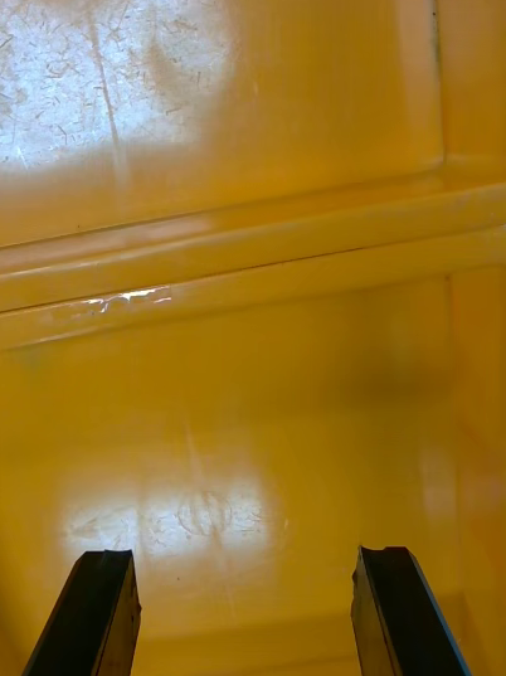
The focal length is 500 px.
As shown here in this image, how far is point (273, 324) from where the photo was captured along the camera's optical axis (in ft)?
0.854

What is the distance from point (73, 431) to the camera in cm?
27.8

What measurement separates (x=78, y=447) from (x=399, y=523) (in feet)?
0.643

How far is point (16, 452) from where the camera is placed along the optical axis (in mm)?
282

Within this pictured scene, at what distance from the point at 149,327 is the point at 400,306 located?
13.2cm

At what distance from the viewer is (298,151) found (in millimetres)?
232

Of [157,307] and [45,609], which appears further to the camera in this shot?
[45,609]

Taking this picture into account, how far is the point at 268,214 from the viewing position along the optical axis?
0.206 m

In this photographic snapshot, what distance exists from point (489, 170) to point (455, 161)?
0.115 ft

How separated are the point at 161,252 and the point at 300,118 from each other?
0.329ft

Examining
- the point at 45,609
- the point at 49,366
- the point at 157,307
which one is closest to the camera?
the point at 157,307

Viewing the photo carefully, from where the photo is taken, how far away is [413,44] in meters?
0.218

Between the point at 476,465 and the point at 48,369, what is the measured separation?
0.766ft

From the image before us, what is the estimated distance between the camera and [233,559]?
308 millimetres

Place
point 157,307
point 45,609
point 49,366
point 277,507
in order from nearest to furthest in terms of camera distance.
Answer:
point 157,307 → point 49,366 → point 277,507 → point 45,609

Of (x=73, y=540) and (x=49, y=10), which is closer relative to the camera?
(x=49, y=10)

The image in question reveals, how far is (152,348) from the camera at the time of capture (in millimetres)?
263

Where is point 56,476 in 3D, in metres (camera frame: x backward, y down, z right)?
(-0.287, 0.081, -0.115)

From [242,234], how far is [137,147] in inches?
3.47

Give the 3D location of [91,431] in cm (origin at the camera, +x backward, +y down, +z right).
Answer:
(-27.8, 5.2, -9.1)

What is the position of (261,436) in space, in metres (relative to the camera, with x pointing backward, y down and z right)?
(-0.281, 0.055, 0.005)

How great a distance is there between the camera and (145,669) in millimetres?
335

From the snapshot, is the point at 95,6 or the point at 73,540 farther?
the point at 73,540
